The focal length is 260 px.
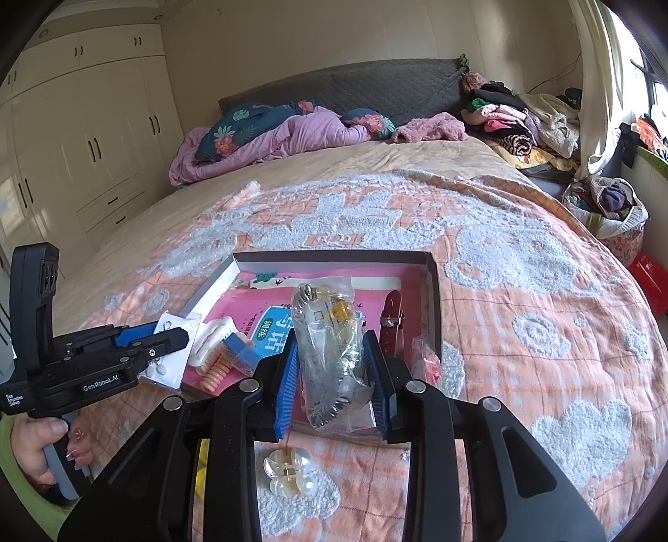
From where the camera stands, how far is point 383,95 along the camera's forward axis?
1.552m

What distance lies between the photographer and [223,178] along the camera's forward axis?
129.4cm

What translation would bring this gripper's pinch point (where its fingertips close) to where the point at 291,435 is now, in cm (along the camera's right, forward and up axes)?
(-3.6, 6.2, -10.4)

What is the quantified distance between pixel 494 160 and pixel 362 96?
4.229 feet

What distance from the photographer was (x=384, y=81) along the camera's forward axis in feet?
4.915

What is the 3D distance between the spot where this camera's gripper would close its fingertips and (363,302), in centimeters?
17.9

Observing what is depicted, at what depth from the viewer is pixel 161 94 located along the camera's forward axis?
1.803 meters

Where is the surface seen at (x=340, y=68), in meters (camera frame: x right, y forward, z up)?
(0.069, 1.561, 1.640)

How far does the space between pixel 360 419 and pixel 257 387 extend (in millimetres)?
48

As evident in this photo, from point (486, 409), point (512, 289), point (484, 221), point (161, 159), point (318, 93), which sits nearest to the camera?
point (486, 409)

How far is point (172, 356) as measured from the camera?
17.4 centimetres

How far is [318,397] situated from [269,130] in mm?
1591

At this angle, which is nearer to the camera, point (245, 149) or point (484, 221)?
point (484, 221)

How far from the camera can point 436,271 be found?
27.2 centimetres

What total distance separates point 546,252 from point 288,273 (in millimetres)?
421

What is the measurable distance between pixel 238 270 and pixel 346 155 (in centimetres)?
92.0

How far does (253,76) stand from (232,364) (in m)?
2.560

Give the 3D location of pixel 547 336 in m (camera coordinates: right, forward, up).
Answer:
(0.235, 0.200, -0.068)

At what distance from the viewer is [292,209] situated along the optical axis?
600mm

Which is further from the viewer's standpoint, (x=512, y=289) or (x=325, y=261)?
(x=325, y=261)

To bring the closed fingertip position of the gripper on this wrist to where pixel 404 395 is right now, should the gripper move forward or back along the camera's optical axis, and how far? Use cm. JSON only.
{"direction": "back", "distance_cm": 5.6}

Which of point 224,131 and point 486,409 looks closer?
point 486,409

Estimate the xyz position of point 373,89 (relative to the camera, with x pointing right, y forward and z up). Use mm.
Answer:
(310, 1552, 1389)

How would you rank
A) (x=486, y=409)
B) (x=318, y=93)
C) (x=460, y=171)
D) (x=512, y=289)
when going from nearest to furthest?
(x=486, y=409) → (x=512, y=289) → (x=460, y=171) → (x=318, y=93)

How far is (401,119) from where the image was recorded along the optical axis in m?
1.597

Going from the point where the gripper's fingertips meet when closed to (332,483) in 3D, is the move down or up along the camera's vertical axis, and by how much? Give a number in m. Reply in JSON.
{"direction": "down", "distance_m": 0.128}

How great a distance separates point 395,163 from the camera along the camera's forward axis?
0.847 metres
